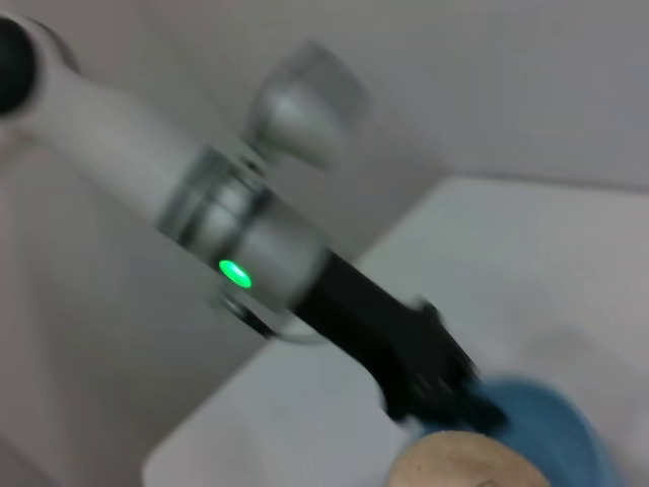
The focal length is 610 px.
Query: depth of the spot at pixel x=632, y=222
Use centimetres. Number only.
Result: 59.6
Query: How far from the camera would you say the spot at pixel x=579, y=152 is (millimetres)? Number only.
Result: 642
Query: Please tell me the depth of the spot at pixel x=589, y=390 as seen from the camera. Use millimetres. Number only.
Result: 481
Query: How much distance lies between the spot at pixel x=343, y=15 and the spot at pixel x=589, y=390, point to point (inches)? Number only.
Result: 20.9
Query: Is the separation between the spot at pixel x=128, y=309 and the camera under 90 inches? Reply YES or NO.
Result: YES
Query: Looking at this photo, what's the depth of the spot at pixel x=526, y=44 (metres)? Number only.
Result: 0.586
